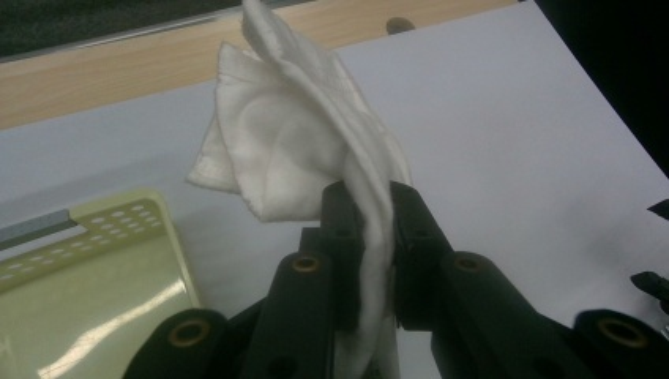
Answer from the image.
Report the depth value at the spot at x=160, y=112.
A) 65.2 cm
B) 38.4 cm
B) 38.4 cm
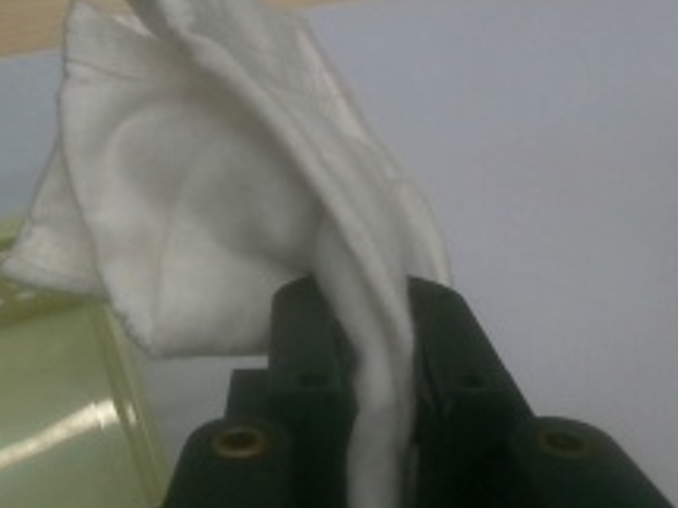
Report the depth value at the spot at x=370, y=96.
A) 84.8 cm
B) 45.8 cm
B) 45.8 cm
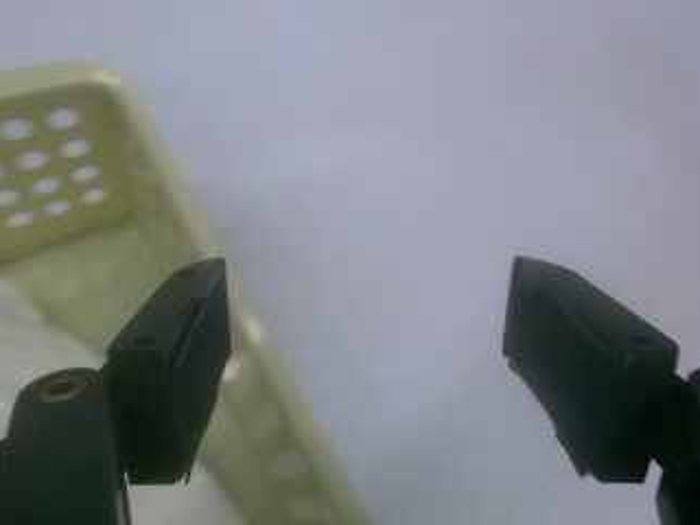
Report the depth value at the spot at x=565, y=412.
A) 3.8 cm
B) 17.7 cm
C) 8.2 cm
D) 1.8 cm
C) 8.2 cm
